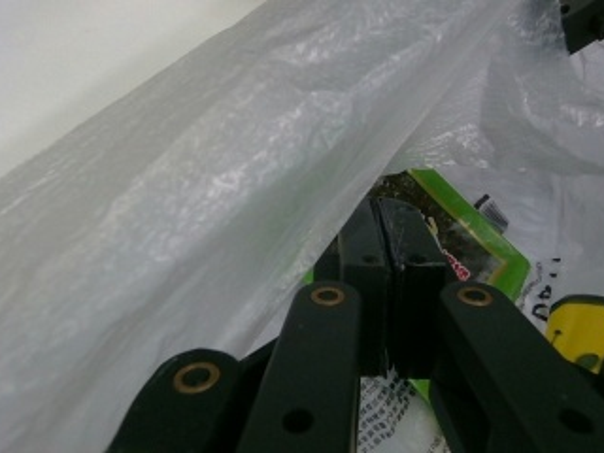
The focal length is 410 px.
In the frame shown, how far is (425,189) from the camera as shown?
0.808 ft

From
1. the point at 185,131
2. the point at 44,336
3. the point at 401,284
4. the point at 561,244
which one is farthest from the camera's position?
the point at 561,244

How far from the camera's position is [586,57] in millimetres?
335

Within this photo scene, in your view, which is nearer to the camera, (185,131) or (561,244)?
(185,131)

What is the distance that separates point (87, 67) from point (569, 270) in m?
0.326

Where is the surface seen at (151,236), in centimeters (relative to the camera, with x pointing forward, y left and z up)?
(20.4, 7.2, -0.5)

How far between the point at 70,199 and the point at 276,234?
0.101 metres

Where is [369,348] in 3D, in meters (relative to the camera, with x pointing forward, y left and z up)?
(0.079, -0.013, -0.024)

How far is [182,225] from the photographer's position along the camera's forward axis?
20.8 centimetres

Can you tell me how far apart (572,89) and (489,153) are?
105 millimetres

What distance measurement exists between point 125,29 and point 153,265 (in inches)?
5.76

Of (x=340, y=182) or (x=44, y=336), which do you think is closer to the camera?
(x=44, y=336)

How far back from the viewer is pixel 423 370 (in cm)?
8.2

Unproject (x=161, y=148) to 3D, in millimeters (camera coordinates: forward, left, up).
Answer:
(220, 73, 41)

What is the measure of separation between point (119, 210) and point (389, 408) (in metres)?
0.166

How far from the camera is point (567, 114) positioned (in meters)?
0.303

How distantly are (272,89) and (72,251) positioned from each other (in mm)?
133

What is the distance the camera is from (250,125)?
228 millimetres

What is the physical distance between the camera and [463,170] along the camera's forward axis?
27.5 centimetres

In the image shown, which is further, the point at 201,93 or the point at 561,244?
the point at 561,244

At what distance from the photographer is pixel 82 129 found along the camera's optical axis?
0.733ft

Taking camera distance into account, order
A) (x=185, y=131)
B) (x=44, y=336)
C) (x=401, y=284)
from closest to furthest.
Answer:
(x=401, y=284), (x=44, y=336), (x=185, y=131)

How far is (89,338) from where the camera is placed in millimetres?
190
